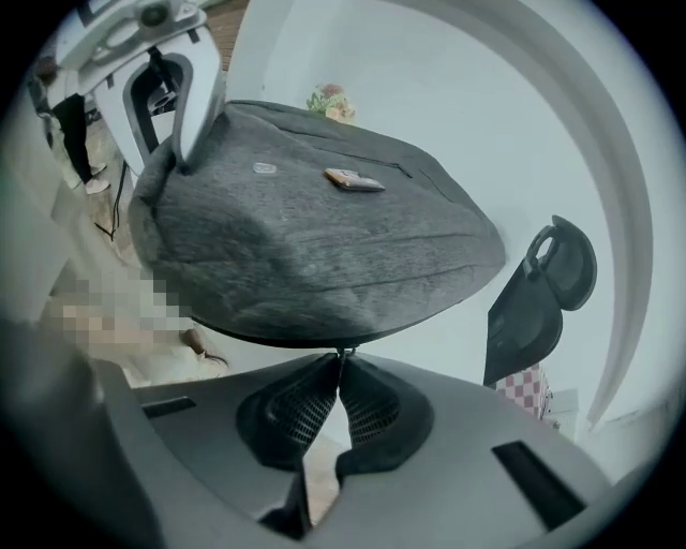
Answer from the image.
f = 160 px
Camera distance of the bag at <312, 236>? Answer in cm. 11.8 cm
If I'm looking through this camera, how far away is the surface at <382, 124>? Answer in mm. 482 mm
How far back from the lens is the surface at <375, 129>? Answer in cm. 49.1 cm
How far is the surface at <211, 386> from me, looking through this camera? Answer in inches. 2.0 in
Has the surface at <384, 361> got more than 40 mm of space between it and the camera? Yep
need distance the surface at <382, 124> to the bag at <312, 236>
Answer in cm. 67.1 cm
